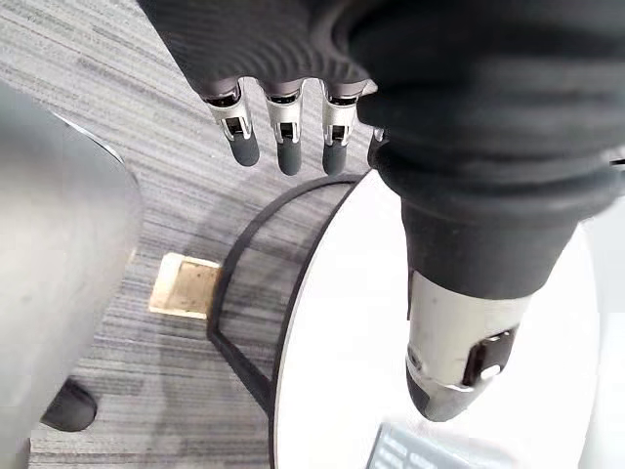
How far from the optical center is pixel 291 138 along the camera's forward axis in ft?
0.575

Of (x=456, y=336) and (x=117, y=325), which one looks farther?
(x=117, y=325)

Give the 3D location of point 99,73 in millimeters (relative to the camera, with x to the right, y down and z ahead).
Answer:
(-435, -333, 578)

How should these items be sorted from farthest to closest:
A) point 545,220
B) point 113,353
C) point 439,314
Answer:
point 113,353 > point 439,314 > point 545,220

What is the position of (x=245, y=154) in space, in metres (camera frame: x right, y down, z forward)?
(-0.044, -0.052, 0.175)

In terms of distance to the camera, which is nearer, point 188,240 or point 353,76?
point 353,76

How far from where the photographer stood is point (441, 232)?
67mm

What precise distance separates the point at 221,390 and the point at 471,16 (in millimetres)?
765

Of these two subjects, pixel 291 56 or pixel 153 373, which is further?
pixel 153 373

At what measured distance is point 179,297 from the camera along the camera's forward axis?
2.022 ft

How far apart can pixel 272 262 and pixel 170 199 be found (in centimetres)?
26.1

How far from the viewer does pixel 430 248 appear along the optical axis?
71mm

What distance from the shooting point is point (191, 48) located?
80 millimetres

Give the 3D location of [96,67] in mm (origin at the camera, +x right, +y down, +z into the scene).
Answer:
(-440, -344, 577)

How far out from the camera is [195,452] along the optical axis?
648 millimetres

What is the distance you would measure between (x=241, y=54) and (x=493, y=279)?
8.6 cm

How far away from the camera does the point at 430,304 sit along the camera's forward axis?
79 mm

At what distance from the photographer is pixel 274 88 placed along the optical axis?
0.130 m

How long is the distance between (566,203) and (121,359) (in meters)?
0.724

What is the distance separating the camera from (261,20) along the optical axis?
66 mm

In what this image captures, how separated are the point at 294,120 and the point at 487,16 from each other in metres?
0.131

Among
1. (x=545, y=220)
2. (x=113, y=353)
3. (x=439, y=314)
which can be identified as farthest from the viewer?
(x=113, y=353)

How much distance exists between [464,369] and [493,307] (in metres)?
0.023
